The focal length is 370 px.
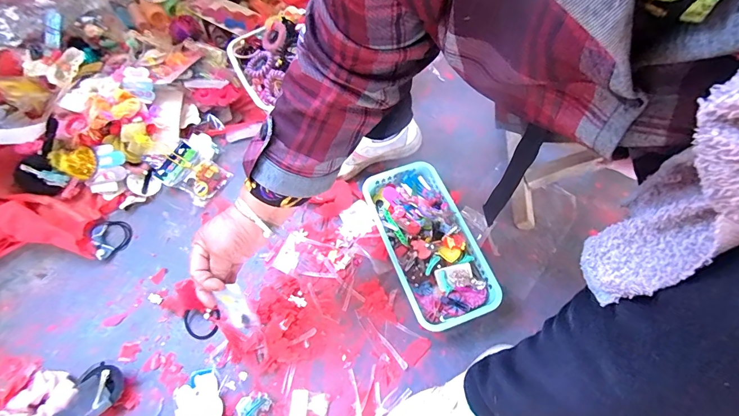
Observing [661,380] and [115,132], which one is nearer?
[661,380]

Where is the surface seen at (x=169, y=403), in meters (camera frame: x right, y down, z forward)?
(-0.273, 0.268, 0.510)

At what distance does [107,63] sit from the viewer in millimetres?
746

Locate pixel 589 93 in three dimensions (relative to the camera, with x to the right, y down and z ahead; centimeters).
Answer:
(11.3, -5.9, 19.3)

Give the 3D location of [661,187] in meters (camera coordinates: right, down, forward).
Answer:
(0.170, -0.012, 0.217)

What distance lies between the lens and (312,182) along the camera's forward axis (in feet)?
1.38

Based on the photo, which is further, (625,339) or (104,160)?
(104,160)

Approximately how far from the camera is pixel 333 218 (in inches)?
25.47

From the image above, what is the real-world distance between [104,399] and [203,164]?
0.39 m

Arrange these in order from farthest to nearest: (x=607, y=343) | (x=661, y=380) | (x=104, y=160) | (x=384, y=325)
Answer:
(x=104, y=160)
(x=384, y=325)
(x=607, y=343)
(x=661, y=380)

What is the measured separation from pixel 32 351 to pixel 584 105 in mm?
740

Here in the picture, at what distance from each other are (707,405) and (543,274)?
18.05 inches

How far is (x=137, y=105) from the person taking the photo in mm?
639

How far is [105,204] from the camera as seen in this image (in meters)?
0.64

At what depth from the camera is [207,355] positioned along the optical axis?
0.54 metres

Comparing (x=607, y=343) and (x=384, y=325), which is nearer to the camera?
(x=607, y=343)

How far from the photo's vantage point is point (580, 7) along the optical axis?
0.385 ft

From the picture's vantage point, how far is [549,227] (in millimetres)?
640

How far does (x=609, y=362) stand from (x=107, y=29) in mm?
1063

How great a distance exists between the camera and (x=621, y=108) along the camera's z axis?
0.18 meters

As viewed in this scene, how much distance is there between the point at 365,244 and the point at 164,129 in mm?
415

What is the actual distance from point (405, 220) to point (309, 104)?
0.30m

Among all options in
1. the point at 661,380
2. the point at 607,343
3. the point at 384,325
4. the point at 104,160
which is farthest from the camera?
the point at 104,160
